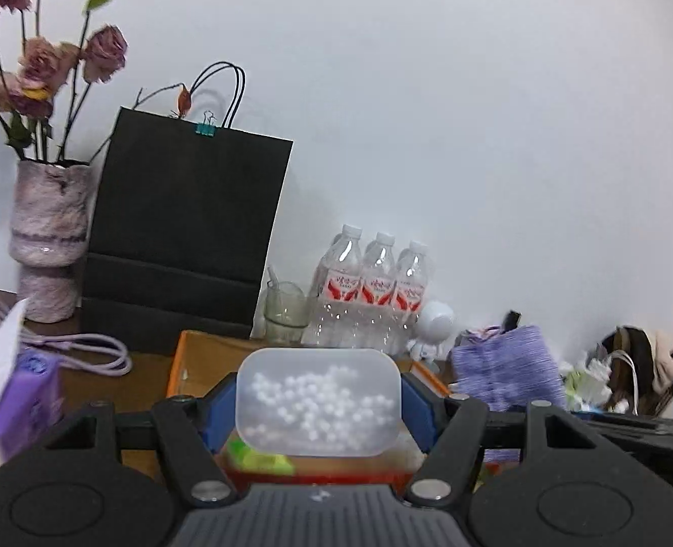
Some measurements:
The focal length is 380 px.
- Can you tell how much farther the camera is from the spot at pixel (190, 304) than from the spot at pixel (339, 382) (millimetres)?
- About 354 millimeters
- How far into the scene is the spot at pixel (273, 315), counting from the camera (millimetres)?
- About 612 millimeters
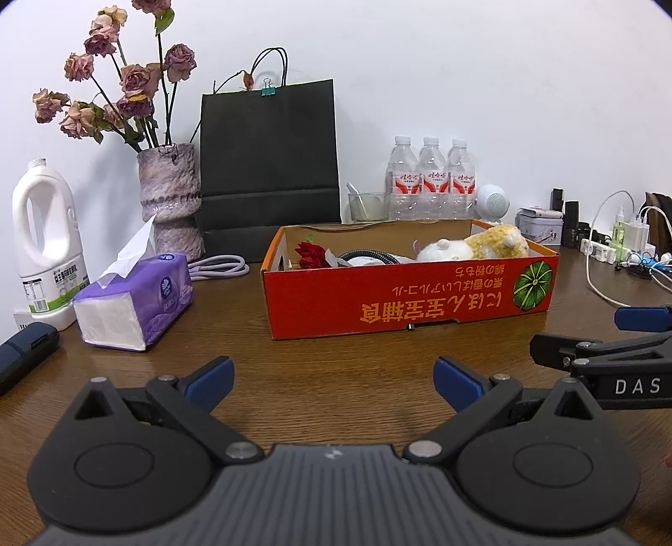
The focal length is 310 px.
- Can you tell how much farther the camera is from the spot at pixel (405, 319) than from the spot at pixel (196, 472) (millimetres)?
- About 252 millimeters
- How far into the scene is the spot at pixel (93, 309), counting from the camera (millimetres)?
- About 258 millimeters
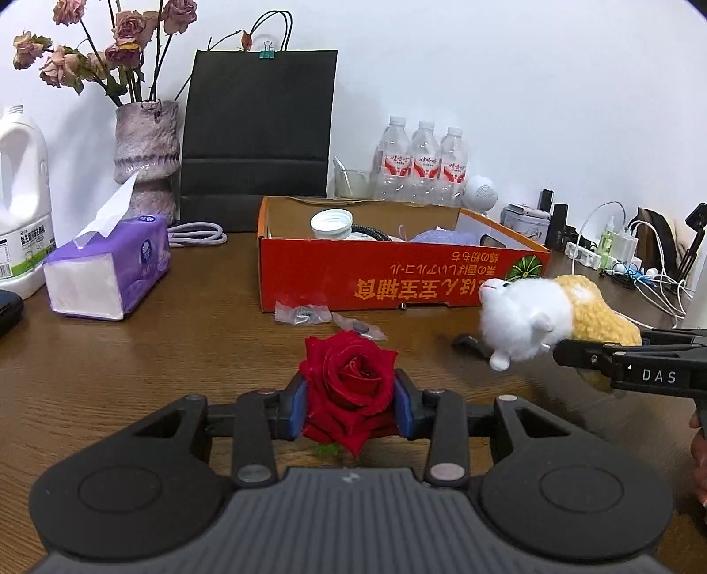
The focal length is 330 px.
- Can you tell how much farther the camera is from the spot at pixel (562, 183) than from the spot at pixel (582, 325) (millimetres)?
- About 539 millimeters
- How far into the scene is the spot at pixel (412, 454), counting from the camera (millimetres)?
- About 170 millimeters
